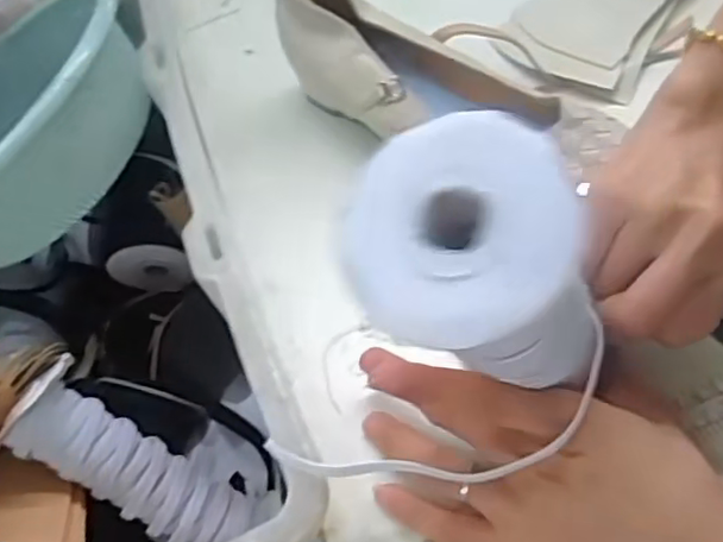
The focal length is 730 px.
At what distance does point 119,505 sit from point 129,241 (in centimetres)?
20.3

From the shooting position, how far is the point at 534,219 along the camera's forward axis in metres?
0.183

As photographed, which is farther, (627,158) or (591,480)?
(627,158)

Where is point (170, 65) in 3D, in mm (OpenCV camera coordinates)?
(-115, -126, 457)

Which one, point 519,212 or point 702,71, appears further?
point 702,71

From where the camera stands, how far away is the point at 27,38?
21.59 inches

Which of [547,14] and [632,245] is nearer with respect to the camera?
[632,245]

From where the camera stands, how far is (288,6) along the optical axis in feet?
1.324

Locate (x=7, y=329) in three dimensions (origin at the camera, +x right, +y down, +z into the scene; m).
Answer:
(-0.242, 0.041, 0.524)

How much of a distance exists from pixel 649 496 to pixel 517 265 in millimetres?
126

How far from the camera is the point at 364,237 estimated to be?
0.661 feet

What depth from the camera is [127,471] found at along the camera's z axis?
1.278 ft

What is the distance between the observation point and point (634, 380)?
31.2 cm

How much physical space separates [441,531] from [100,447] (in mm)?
195

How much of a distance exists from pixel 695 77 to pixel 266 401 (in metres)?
0.225

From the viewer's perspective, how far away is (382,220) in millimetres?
202

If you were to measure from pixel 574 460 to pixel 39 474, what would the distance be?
0.908 feet

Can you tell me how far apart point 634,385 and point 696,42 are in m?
0.149

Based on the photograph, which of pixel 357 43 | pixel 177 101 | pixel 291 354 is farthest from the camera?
pixel 177 101

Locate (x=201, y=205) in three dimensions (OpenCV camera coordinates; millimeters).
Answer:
(-82, -34, 387)

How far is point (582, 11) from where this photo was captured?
19.85 inches

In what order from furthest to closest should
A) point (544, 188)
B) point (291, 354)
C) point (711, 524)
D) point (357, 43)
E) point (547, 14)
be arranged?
point (547, 14) > point (357, 43) > point (291, 354) > point (711, 524) > point (544, 188)

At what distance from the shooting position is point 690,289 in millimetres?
263
